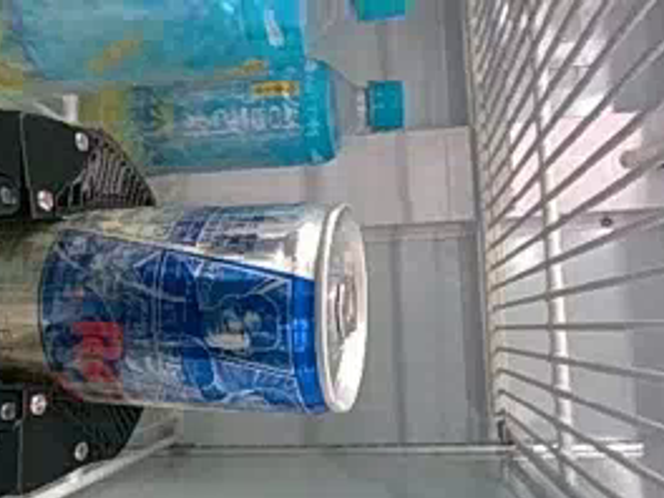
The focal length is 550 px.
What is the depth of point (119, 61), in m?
0.223
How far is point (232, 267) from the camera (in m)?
0.127
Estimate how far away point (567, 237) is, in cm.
47.1
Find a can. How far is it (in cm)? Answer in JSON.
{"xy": [152, 308], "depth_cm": 13.1}
